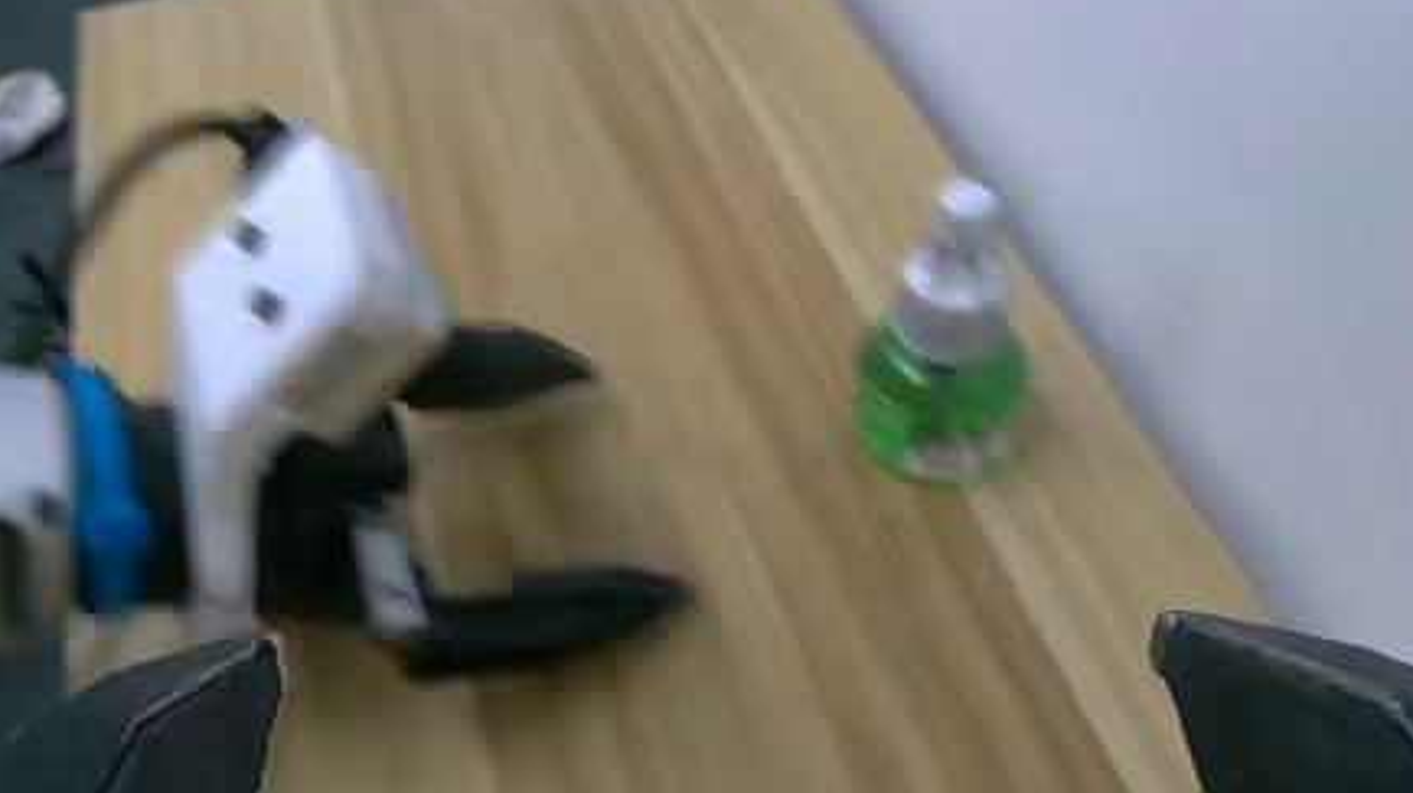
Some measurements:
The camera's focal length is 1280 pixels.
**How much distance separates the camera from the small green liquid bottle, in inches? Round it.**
about 13 inches

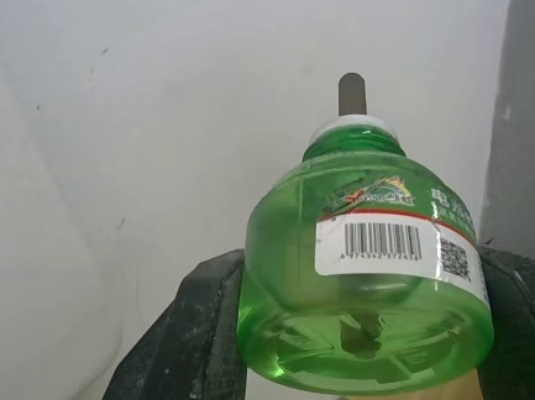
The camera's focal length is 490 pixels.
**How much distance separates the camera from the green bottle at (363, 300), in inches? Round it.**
about 3 inches

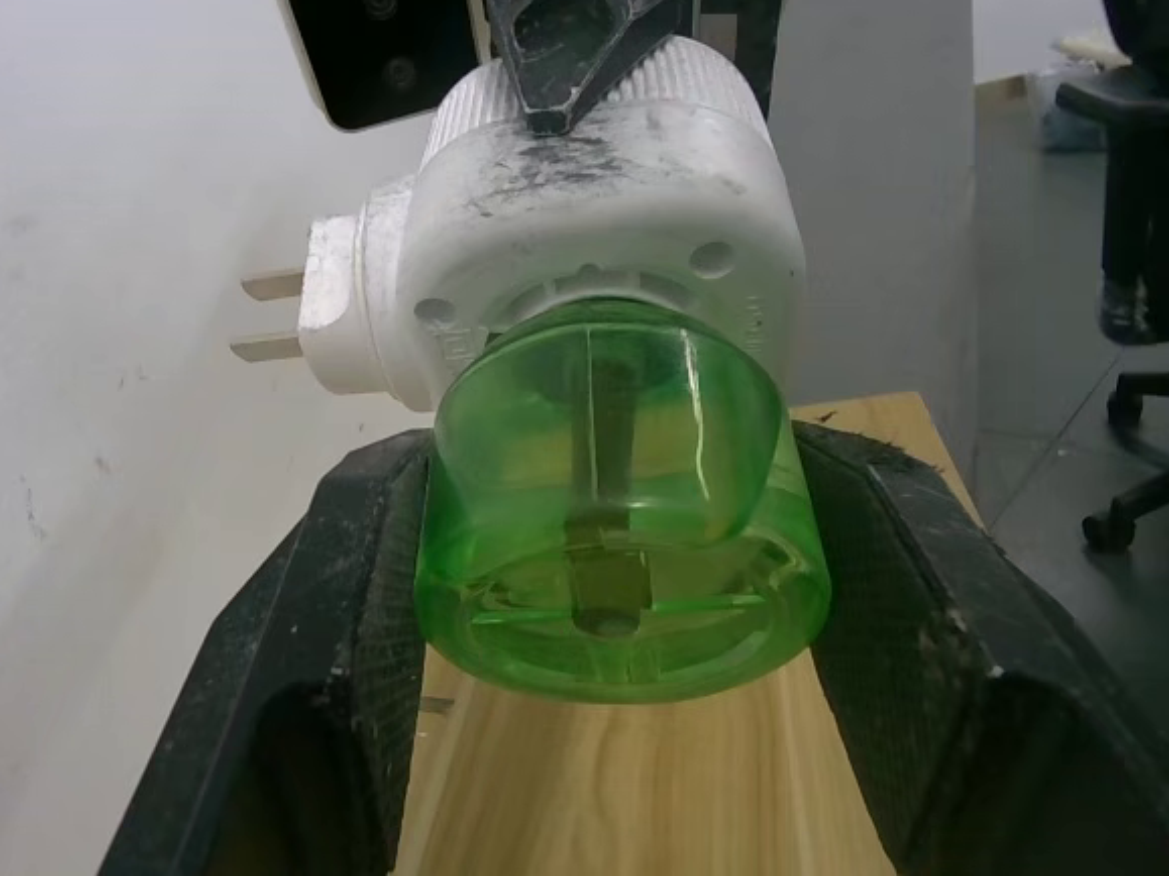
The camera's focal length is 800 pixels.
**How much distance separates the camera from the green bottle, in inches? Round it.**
about 3 inches

